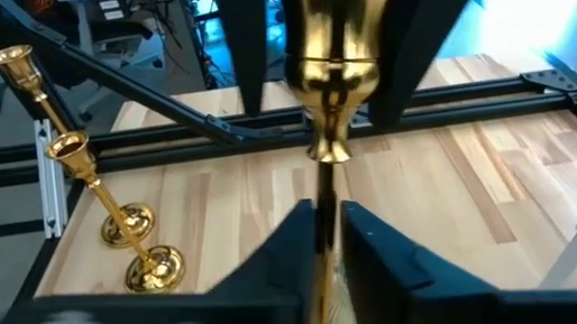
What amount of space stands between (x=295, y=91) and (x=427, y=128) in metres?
0.495

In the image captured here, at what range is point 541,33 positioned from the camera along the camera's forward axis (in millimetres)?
2283

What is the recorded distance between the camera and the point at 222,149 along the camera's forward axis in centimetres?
54.0

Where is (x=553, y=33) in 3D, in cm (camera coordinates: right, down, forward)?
(172.1, -83.6, 226.2)

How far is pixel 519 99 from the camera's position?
0.520m

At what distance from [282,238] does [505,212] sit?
42.1 centimetres

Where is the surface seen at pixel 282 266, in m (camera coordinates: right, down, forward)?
(-0.001, 0.019, 0.067)

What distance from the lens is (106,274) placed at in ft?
1.397

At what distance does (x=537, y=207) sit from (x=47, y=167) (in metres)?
0.610

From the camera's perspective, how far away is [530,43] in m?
2.213

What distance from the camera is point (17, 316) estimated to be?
1.34 inches

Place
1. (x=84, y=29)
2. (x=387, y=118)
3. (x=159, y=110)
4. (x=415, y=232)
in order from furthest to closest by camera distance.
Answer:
(x=84, y=29) > (x=159, y=110) > (x=415, y=232) > (x=387, y=118)

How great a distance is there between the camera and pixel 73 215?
0.498m

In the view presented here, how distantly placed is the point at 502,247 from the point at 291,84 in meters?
0.394

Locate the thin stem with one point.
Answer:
(320, 186)

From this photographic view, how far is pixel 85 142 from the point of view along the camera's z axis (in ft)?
0.952

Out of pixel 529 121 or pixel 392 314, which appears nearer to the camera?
pixel 392 314

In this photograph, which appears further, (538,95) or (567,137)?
(538,95)
